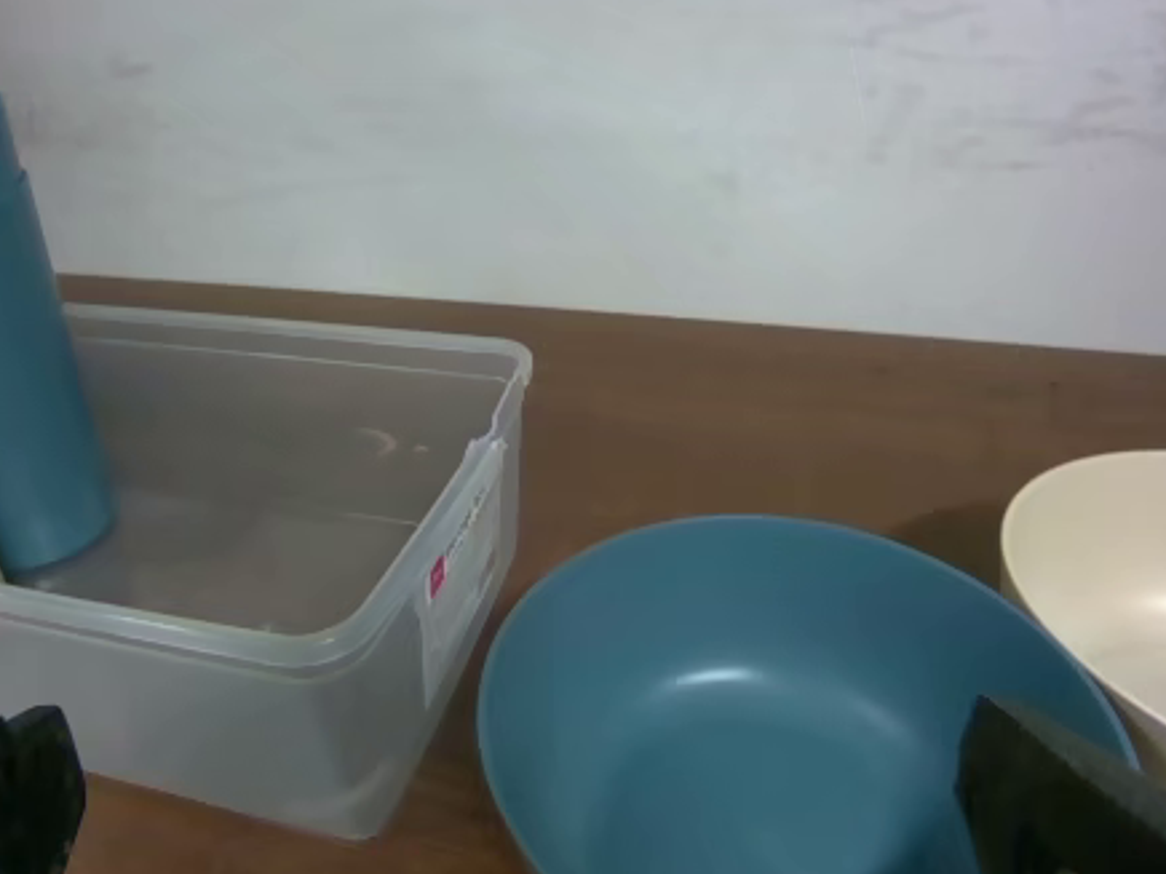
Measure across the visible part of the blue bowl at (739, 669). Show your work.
Physical size ≈ 16.5 cm
Edge pixels: (480, 717), (1116, 717)
Apparent size = 1116 - 480 = 636 px
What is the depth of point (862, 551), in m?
0.295
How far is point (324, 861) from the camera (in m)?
0.272
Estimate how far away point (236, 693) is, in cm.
23.6
